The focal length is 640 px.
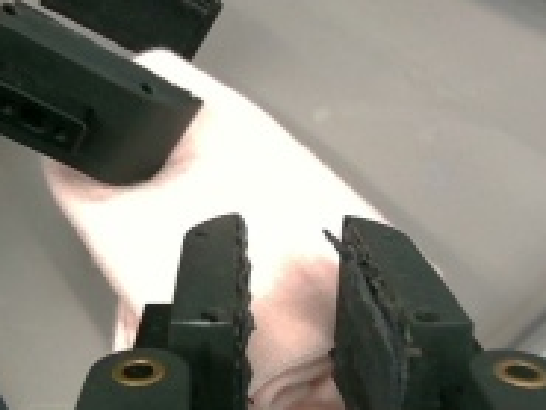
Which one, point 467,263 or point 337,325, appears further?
point 467,263

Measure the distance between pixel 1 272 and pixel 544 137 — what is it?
13.9 centimetres

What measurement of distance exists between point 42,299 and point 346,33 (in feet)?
0.37

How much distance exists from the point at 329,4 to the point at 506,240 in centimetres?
9.4

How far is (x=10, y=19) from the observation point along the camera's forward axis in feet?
0.36

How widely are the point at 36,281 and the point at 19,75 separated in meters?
0.06

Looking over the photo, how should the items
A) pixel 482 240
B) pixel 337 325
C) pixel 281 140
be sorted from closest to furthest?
pixel 337 325, pixel 281 140, pixel 482 240

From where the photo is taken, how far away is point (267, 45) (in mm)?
193

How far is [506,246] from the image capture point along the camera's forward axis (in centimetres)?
14.6

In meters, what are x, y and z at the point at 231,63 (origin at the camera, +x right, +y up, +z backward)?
(-0.012, 0.042, -0.190)

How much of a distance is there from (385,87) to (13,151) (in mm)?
107

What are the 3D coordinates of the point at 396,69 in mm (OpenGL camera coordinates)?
(34, 37, -181)

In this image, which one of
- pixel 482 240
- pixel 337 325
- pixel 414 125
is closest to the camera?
pixel 337 325

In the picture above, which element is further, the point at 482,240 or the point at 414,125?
the point at 414,125

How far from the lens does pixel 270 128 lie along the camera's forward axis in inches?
5.09

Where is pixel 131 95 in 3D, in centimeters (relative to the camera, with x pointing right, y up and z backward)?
(-2.4, 1.9, -11.0)

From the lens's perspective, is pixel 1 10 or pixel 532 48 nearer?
pixel 1 10

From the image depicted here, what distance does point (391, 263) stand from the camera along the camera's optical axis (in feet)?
0.28

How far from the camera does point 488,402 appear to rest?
61 millimetres

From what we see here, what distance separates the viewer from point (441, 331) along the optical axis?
0.230ft

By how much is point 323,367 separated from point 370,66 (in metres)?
0.11

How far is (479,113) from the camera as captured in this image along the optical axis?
16.8 centimetres

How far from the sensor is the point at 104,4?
0.16 metres
